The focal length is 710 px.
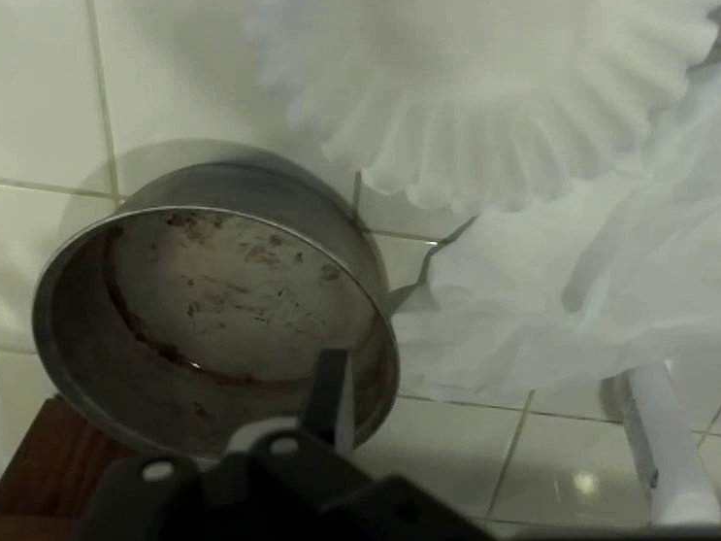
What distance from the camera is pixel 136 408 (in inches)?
14.65

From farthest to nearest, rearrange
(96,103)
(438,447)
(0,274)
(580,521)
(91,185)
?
1. (580,521)
2. (438,447)
3. (0,274)
4. (91,185)
5. (96,103)

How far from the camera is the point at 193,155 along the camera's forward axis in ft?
1.078

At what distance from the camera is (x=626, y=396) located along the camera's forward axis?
361 millimetres

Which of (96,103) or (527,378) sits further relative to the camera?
(527,378)

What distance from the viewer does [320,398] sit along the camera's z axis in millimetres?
133

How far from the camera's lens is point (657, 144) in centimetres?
27.5

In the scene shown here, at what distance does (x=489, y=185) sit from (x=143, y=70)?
0.153 m

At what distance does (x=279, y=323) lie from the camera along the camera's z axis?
0.381 metres

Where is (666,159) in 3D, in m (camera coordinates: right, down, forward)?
(0.123, -0.045, 0.280)

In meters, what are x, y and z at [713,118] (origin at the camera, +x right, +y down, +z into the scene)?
(0.139, -0.060, 0.273)

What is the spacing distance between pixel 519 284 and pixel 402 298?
6.0cm

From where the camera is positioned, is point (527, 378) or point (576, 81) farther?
point (527, 378)

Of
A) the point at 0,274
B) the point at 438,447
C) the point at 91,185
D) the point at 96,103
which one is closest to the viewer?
the point at 96,103

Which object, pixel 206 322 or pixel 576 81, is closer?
pixel 576 81

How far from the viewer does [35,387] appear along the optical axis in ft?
1.421

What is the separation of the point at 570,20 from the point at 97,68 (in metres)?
0.194

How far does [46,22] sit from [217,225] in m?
0.109

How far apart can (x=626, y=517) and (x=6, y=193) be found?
420 millimetres

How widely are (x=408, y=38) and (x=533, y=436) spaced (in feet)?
0.841

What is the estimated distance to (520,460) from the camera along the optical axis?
443 mm

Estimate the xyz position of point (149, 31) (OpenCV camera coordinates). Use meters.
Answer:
(-0.084, -0.096, 0.296)

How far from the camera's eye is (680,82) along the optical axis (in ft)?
0.789
